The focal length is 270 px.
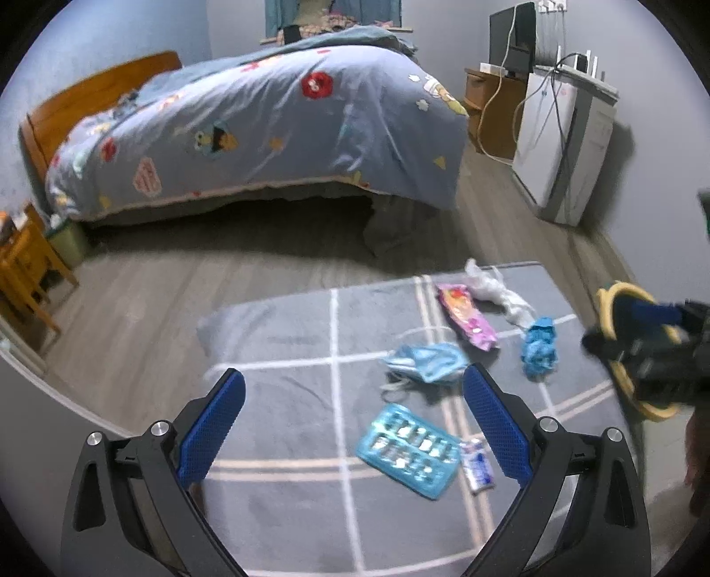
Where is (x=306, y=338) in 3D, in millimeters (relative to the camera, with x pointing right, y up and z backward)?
(-59, -55, -327)

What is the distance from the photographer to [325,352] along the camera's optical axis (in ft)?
1.03

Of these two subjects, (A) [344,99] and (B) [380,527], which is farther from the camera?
(A) [344,99]

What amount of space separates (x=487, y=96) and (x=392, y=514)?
1.66 metres

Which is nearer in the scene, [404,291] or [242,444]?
[242,444]

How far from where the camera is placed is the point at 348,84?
48.0 cm

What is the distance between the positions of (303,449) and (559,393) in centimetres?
30.7

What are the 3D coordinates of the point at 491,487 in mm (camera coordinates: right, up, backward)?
(137, -197, -199)

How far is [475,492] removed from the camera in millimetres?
199

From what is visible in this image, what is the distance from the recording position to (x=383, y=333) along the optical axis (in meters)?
0.33

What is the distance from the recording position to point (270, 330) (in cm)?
33.4

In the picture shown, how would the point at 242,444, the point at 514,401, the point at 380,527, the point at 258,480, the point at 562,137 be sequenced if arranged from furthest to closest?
1. the point at 562,137
2. the point at 242,444
3. the point at 258,480
4. the point at 380,527
5. the point at 514,401

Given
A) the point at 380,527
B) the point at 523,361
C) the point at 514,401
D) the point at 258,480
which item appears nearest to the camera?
the point at 514,401

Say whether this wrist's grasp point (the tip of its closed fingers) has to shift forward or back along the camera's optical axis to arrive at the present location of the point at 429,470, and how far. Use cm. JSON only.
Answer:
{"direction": "forward", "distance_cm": 8.5}

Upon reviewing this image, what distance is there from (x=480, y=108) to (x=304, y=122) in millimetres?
1192

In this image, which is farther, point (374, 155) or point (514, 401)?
point (374, 155)

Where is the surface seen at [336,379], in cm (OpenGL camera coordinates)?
(-2.2, -9.6, -29.3)

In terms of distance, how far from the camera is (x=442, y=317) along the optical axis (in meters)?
0.34

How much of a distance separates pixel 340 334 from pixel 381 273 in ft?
1.33

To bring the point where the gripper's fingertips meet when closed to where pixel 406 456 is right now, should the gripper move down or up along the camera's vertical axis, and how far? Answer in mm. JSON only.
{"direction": "down", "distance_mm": 123}

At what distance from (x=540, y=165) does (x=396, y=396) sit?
106.6 cm

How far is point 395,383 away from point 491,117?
1.51 m

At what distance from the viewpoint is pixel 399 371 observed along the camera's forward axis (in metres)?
0.28

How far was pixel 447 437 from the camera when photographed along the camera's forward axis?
24.0 cm

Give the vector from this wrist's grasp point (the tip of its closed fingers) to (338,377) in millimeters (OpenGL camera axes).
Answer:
(-18, -59, -164)

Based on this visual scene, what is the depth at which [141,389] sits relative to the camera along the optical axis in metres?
0.50

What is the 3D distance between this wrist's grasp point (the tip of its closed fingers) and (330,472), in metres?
0.17
